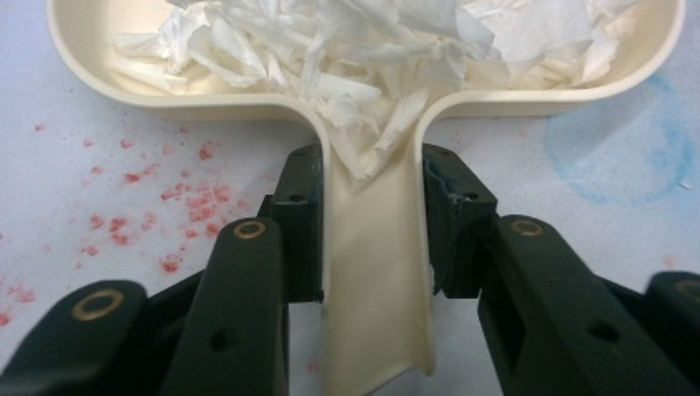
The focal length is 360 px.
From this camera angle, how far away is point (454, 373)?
10.3 cm

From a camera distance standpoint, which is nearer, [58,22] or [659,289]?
[659,289]

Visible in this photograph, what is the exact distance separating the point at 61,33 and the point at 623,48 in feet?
0.500

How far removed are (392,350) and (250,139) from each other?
76 millimetres

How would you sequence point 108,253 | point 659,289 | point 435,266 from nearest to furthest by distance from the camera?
point 659,289, point 435,266, point 108,253

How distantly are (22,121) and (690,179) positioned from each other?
8.51 inches

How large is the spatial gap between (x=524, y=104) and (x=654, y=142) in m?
0.057

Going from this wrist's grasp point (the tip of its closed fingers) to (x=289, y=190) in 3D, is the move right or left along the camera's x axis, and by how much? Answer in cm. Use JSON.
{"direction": "left", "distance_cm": 1.8}

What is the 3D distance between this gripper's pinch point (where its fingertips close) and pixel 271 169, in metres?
0.031

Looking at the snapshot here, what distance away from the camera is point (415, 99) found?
0.312 ft

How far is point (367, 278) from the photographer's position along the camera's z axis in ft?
0.319

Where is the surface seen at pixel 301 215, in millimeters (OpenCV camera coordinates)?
(-10, 3, 72)

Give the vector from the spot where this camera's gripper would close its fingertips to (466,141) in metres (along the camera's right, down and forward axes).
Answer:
(0.032, -0.013, 0.004)

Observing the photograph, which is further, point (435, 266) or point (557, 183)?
point (557, 183)

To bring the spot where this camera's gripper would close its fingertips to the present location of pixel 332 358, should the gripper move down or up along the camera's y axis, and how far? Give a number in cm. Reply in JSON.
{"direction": "down", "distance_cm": 4.6}

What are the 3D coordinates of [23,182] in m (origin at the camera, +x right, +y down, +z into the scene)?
(-0.106, -0.005, 0.115)

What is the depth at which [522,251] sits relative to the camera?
0.063 metres

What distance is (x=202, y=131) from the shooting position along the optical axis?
0.116 m

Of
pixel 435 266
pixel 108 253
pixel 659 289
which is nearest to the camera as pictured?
pixel 659 289

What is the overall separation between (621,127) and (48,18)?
169mm

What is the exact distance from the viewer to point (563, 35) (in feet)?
0.315

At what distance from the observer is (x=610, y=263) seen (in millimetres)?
108

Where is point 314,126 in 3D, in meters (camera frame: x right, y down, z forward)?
(-0.009, -0.018, 0.090)

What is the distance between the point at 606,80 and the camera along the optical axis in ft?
0.314

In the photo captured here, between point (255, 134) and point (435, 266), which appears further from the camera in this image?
point (255, 134)

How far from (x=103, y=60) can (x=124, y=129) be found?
0.071 ft

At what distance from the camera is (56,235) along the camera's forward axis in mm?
112
